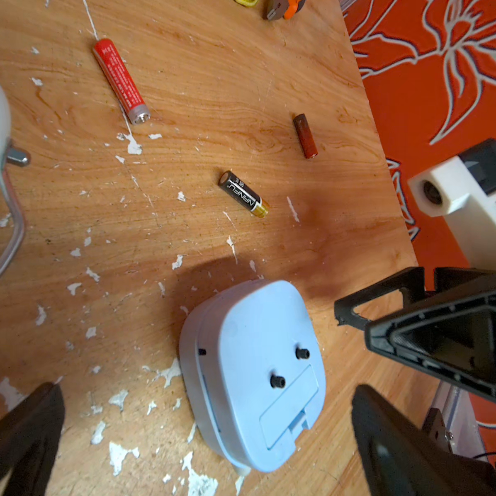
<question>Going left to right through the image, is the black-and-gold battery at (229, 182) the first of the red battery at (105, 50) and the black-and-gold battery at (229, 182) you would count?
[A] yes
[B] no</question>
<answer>[B]</answer>
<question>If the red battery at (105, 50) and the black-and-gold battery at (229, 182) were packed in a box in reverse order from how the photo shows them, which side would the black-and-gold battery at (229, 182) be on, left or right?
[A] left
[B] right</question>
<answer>[A]</answer>
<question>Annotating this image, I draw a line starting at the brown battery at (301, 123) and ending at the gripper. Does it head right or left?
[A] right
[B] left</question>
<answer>[B]</answer>
